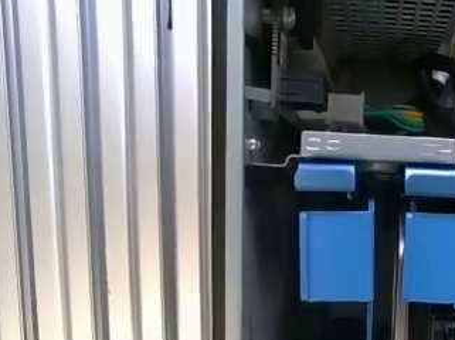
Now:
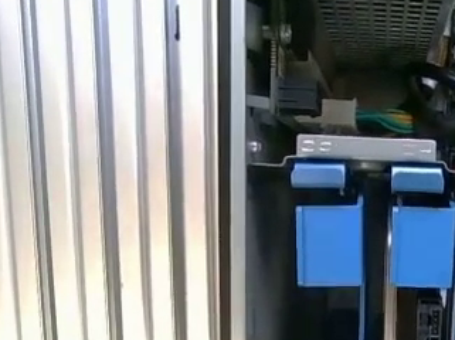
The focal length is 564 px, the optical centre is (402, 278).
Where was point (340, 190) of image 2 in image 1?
[348, 194]
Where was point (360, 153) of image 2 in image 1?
[372, 153]
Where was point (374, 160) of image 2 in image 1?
[387, 161]
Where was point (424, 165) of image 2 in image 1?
[442, 166]
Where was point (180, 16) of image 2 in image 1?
[173, 3]
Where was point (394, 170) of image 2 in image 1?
[409, 172]
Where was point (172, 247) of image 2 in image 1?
[163, 250]
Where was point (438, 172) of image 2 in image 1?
out of view
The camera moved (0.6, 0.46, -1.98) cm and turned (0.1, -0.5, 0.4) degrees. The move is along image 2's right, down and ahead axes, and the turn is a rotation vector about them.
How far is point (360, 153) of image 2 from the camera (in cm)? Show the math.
Match in image 1: (372, 153)
Lens distortion: small
Corrected for the turn = (372, 153) rotated by (-0.1, 0.5, -0.4) degrees = (376, 154)
Shift in x = 376 - 360 = 16 px
Pixels from centre = 376 - 402 = -26 px
Depth = (focal length · move right - pixels from centre · move ahead) / shift = (564 · 0.6 - (-26) · (-1.98)) / 16 = (338.4 - 51.48) / 16 = 286.92 / 16 = 17.9 cm
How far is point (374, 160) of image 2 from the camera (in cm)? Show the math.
Match in image 1: (387, 161)
Lens distortion: small
Corrected for the turn = (387, 161) rotated by (-0.1, 0.5, -0.4) degrees = (391, 162)
Shift in x = 391 - 374 = 17 px
Pixels from centre = 391 - 402 = -11 px
Depth = (focal length · move right - pixels from centre · move ahead) / shift = (564 · 0.6 - (-11) · (-1.98)) / 17 = (338.4 - 21.78) / 17 = 316.62 / 17 = 18.6 cm
